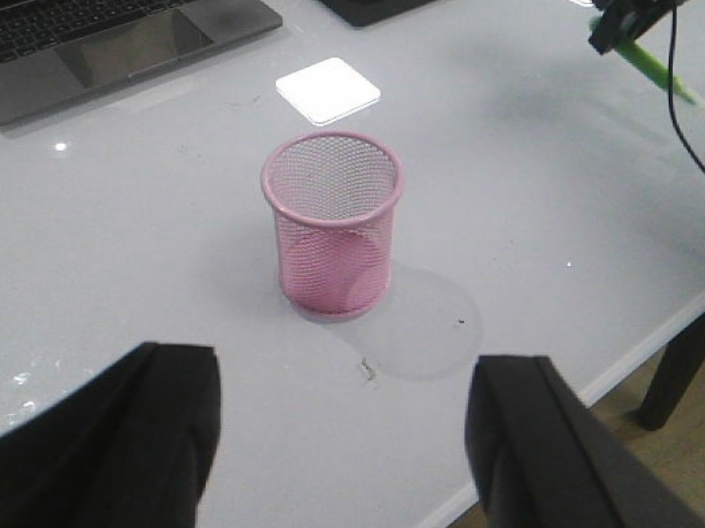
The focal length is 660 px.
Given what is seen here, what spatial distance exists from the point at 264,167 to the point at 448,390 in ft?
0.606

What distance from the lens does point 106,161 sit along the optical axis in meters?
0.563

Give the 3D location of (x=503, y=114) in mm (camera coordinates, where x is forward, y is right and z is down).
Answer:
(610, 140, -139)

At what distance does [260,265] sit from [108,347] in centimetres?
11.9

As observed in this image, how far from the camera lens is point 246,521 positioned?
375 mm

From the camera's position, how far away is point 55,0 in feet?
2.348

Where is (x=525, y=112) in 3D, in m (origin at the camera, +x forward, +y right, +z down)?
(0.613, 0.161, -0.142)

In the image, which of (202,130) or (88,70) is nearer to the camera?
(202,130)

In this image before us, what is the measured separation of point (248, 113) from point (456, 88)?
202 millimetres

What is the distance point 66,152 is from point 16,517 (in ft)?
1.830

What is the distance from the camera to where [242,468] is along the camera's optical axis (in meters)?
0.393

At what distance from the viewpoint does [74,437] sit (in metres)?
0.084

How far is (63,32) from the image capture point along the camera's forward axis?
674 millimetres

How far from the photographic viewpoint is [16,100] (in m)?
0.602

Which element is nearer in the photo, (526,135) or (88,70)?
(526,135)

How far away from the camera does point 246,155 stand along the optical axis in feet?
1.871

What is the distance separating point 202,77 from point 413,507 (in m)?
0.454

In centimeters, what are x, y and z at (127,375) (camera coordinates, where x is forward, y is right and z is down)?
(10.1, -3.4, 1.7)

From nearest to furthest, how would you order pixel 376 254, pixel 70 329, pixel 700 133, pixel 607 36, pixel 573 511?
pixel 573 511 < pixel 376 254 < pixel 70 329 < pixel 607 36 < pixel 700 133

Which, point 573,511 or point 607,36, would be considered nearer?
point 573,511

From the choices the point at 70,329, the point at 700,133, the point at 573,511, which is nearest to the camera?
the point at 573,511

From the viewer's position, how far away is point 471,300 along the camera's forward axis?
47.3cm

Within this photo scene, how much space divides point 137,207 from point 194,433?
1.516 feet
